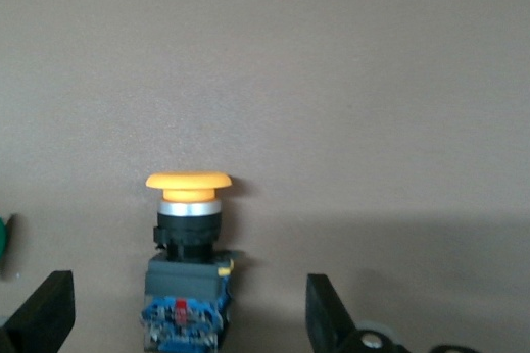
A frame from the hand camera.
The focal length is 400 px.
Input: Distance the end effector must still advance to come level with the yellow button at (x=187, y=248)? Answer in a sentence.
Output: Measured along the approach axis, the fingertips are short of the yellow button at (x=187, y=248) by 0.4 in.
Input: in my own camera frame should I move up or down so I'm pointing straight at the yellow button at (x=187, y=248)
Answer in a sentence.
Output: In this camera frame, the fingers aim at the yellow button at (x=187, y=248) once they move up.
